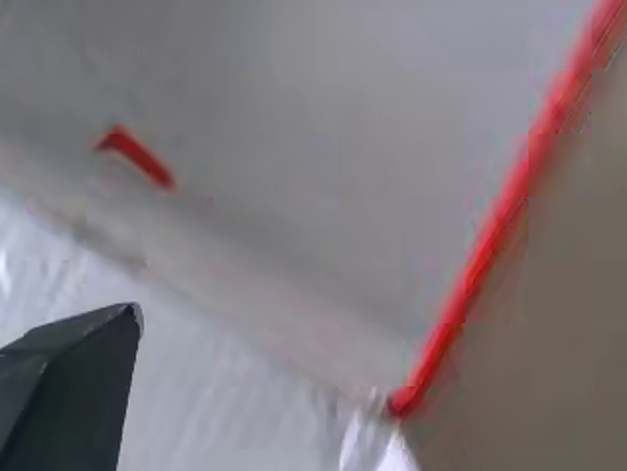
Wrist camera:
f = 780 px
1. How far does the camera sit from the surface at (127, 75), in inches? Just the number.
10.6
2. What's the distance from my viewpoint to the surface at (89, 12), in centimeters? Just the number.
28.0
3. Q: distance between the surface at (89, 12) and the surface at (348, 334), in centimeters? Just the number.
14.7
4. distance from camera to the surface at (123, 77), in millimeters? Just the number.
270
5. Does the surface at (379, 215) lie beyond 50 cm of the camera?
No
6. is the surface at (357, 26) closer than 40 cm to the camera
Yes
